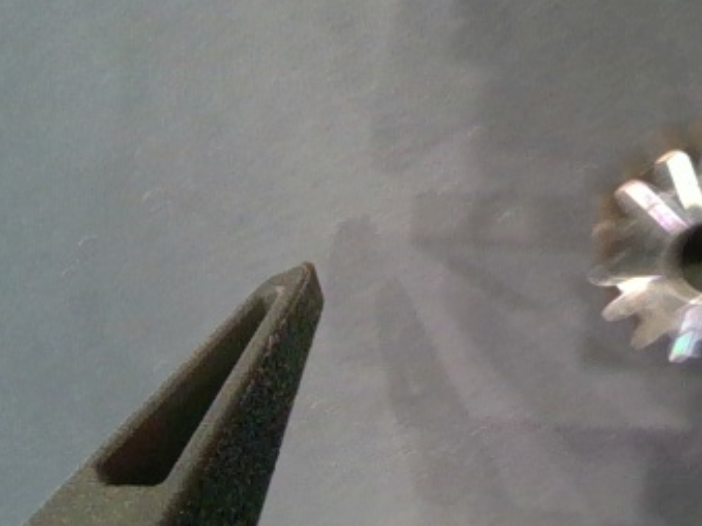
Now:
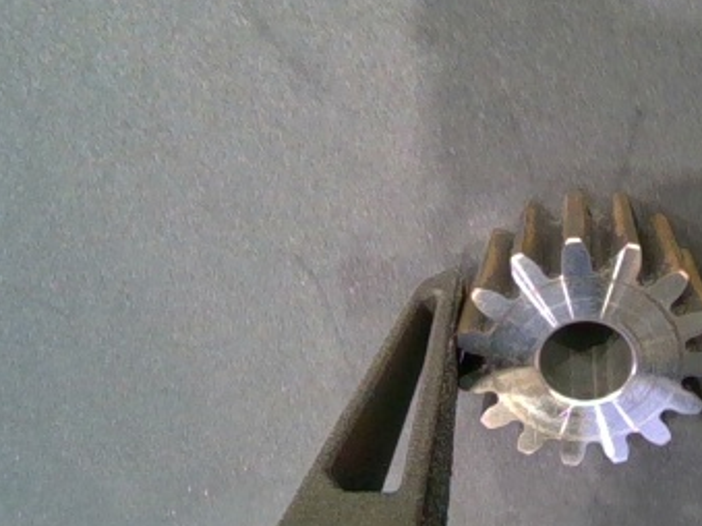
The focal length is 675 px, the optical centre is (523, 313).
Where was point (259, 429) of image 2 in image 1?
[381, 340]
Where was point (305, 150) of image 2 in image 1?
[466, 77]
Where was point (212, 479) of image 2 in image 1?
[328, 387]
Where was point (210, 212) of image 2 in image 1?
[370, 130]
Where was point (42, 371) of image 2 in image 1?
[188, 275]
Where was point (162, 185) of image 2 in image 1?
[331, 103]
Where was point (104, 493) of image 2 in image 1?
hidden
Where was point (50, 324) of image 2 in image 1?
[204, 229]
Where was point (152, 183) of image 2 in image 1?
[322, 100]
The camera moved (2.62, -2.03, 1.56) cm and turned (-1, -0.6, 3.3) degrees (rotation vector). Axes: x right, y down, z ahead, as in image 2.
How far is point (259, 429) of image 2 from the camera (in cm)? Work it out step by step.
Match in image 1: (381, 340)
Lens distortion: small
Without the rotation = (381, 340) rotated by (1, 0.6, -3.3) degrees = (390, 336)
Shift in x = 390 - 259 = 131 px
Pixels from centre = 390 - 523 = -133 px
Depth = (focal length × move right - pixels from centre × move ahead) / shift = (675 × 2.62 - (-133) × 1.56) / 131 = (1768.5 - (-207.48)) / 131 = 1975.98 / 131 = 15.1 cm
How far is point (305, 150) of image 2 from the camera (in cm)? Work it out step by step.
Match in image 1: (466, 77)
Lens distortion: small
Without the rotation = (466, 77) rotated by (1, 0.6, -3.3) degrees = (459, 67)
Shift in x = 459 - 305 = 154 px
Pixels from centre = 459 - 523 = -64 px
Depth = (focal length × move right - pixels from centre × move ahead) / shift = (675 × 2.62 - (-64) × 1.56) / 154 = (1768.5 - (-99.84)) / 154 = 1868.34 / 154 = 12.1 cm
